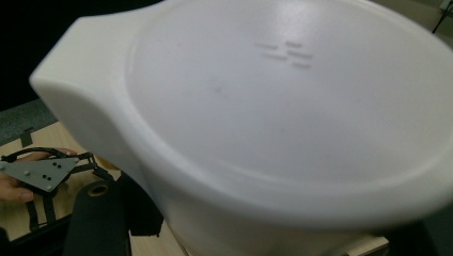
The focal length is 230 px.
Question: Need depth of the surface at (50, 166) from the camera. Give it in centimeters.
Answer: 35.9 cm

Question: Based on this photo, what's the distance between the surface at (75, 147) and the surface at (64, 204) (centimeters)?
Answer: 12.8 cm

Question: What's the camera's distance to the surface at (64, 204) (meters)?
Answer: 0.417 m

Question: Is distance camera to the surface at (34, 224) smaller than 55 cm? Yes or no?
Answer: yes

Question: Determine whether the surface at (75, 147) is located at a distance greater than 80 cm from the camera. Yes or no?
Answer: no

